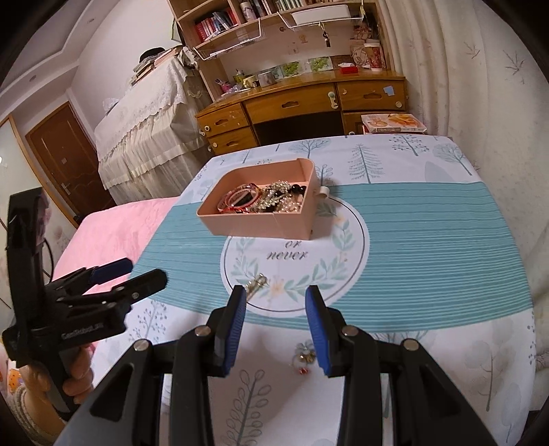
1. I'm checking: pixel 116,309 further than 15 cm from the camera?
no
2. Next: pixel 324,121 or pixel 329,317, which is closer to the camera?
pixel 329,317
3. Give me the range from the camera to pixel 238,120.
approximately 104.8 cm
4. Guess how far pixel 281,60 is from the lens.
approximately 110.0 cm
